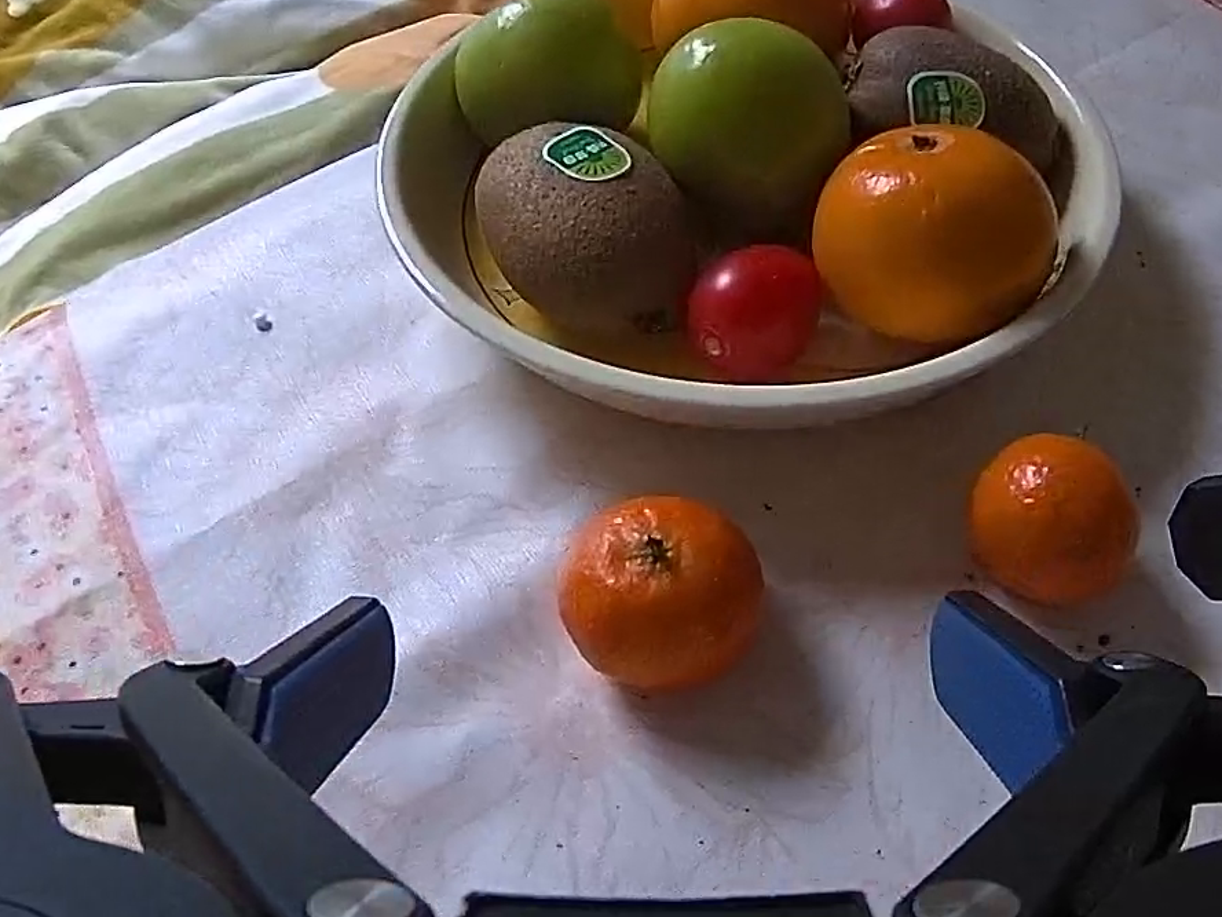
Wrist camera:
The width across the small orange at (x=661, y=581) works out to 40 millimetres.
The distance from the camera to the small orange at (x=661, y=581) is 188 millimetres.
